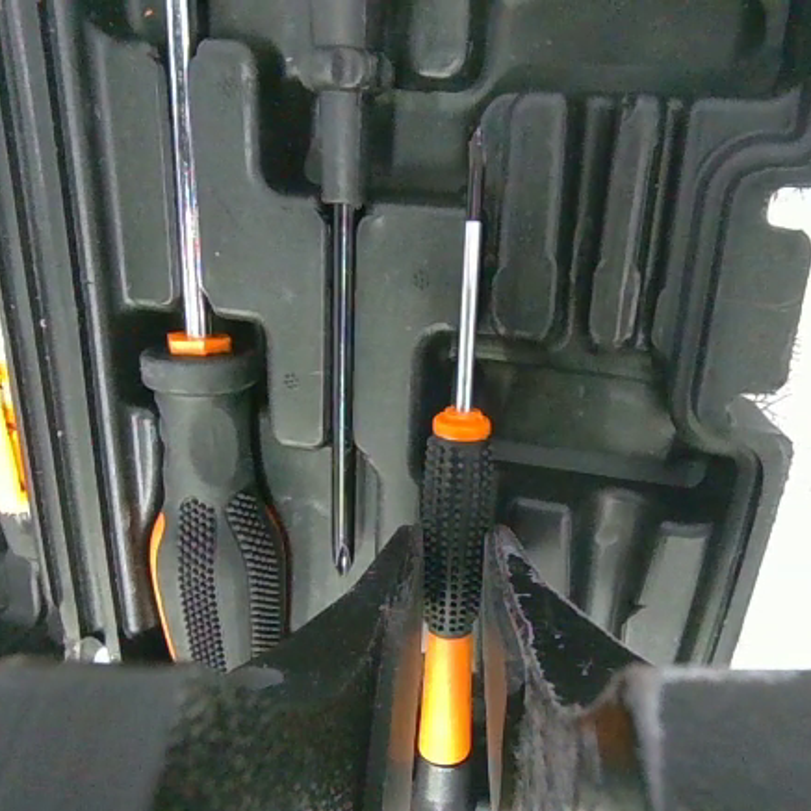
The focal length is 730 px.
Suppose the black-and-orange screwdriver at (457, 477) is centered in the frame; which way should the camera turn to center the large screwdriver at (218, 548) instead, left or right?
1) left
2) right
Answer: 1)
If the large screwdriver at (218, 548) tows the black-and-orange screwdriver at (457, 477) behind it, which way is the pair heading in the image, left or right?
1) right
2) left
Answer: 2)
